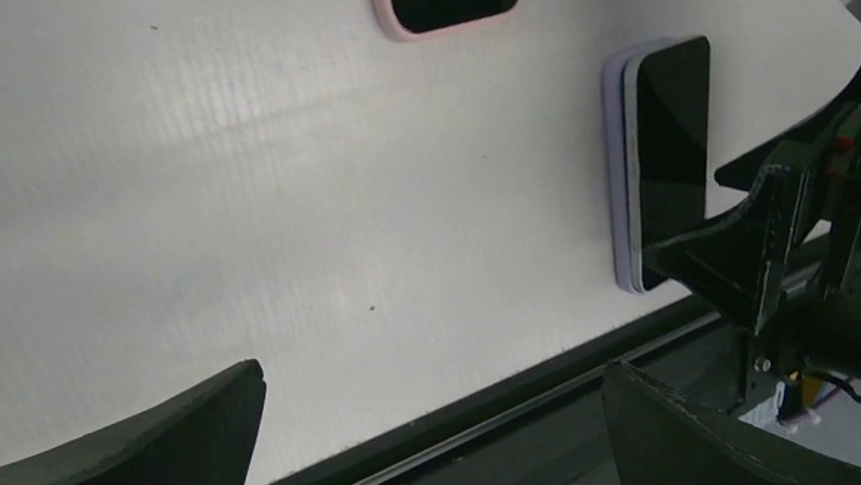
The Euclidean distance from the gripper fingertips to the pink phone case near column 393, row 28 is 17.2 centimeters.
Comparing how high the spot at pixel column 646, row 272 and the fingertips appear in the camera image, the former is higher.
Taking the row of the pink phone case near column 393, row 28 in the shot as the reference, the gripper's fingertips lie below it.
